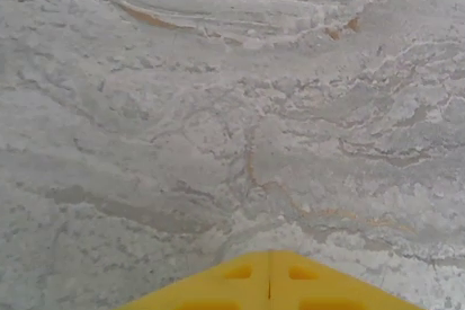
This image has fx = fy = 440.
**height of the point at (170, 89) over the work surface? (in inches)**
Its height is 0.0 inches.

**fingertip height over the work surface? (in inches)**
The drop is 1.4 inches.

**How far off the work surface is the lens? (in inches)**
The camera is at 5.2 inches.

